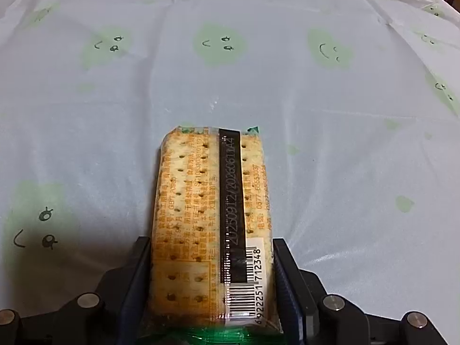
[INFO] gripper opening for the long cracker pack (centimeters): 4.6
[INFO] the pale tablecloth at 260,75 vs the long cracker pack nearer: long cracker pack
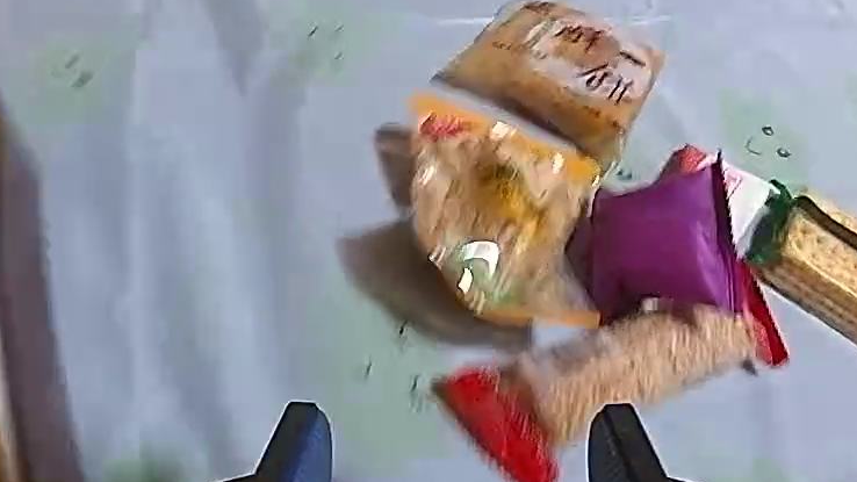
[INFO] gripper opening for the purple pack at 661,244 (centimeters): 4.8
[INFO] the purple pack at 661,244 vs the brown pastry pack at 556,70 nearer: purple pack
